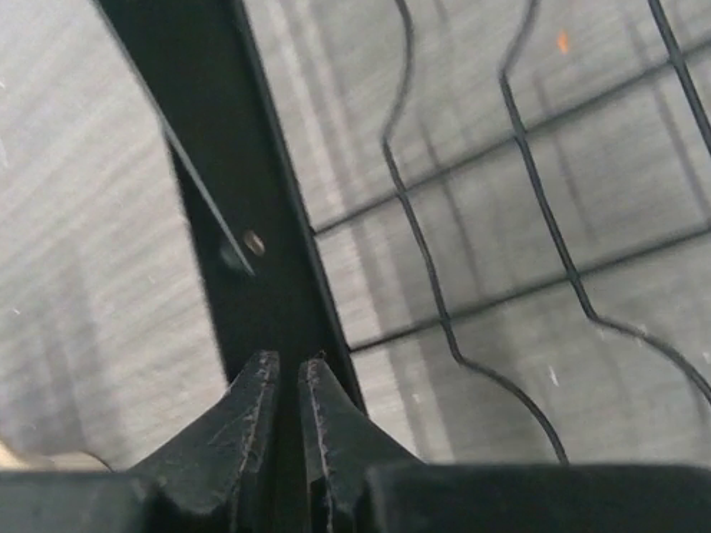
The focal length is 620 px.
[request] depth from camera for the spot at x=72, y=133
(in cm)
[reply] The spot at x=72, y=133 sits about 29 centimeters away.
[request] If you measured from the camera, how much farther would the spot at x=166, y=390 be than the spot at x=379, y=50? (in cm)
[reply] About 5 centimeters.
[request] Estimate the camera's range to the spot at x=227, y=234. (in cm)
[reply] 15 centimeters from the camera.
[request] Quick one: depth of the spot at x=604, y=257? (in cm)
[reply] It's roughly 17 centimeters from the lens.
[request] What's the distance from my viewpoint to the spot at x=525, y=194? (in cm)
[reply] Roughly 18 centimeters from the viewpoint.
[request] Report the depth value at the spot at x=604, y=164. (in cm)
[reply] The camera is 17 centimeters from the spot at x=604, y=164.
